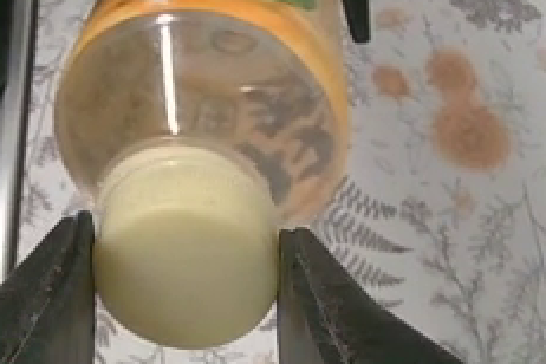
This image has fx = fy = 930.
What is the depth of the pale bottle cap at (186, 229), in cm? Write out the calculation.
Physical size ≈ 3.2 cm
Endpoints: (186, 145), (186, 348)
Size in pixels = 348 − 145 = 203 px
Distance = focal length × physical size ÷ size in pixels = 930 × 3.2 ÷ 203 = 14.7 cm
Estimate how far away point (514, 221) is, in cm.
51.9
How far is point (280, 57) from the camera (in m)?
0.173
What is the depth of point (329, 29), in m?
0.192
